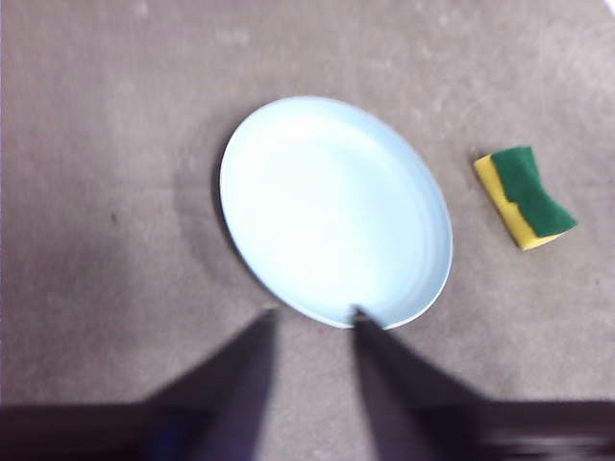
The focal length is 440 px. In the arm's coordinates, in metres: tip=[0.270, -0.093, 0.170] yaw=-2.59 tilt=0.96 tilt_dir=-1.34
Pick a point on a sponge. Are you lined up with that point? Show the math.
Sponge: pixel (534, 218)
Spot straight below the gripper: (205, 403)
Error right in the image ≈ 0.287 m
Error up in the image ≈ 0.179 m
Image right, in the arm's axes = (cos(yaw), sin(yaw)) = (cos(-2.59), sin(-2.59)) = (-0.852, -0.524)
Image up, in the arm's axes = (-sin(yaw), cos(yaw)) = (0.524, -0.852)
Move = error right × image right + error up × image up = 0.287 × (-0.852, -0.524) + 0.179 × (0.524, -0.852) = (-0.151, -0.303) m
Goal = tip + move = (0.270, -0.093) + (-0.151, -0.303) = (0.119, -0.396) m
Distance to move = √((-0.151)² + (-0.303)²) = 0.339 m
Lined up (within 0.02 m)? 0.339 ≥ 0.02, so no
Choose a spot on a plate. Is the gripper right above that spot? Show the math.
Plate: pixel (336, 215)
Spot straight below the gripper: (205, 403)
Error right in the image ≈ 0.087 m
Error up in the image ≈ 0.149 m
Image right, in the arm's axes = (cos(yaw), sin(yaw)) = (cos(-2.59), sin(-2.59)) = (-0.852, -0.524)
Image up, in the arm's axes = (-sin(yaw), cos(yaw)) = (0.524, -0.852)
Move = error right × image right + error up × image up = 0.087 × (-0.852, -0.524) + 0.149 × (0.524, -0.852) = (0.004, -0.173) m
Goal = tip + move = (0.270, -0.093) + (0.004, -0.173) = (0.274, -0.266) m
Distance to move = √(0.004² + (-0.173)²) = 0.173 m
Lined up (within 0.02 m)? 0.173 ≥ 0.02, so no
